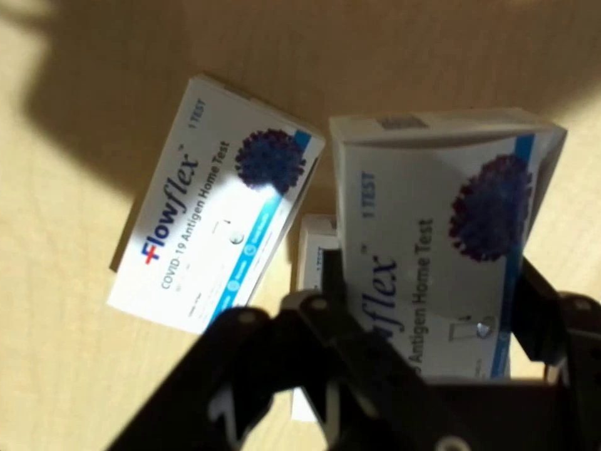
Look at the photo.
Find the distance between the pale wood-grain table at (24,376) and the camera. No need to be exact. Roughly 0.28 metres.
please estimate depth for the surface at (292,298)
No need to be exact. Roughly 0.13 metres.
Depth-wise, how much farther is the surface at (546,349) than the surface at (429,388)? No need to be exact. Roughly 0.04 metres.
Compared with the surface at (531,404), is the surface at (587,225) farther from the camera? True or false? True.
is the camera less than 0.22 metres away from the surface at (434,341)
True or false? True.
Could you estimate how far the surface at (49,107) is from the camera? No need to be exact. Roughly 0.23 metres.
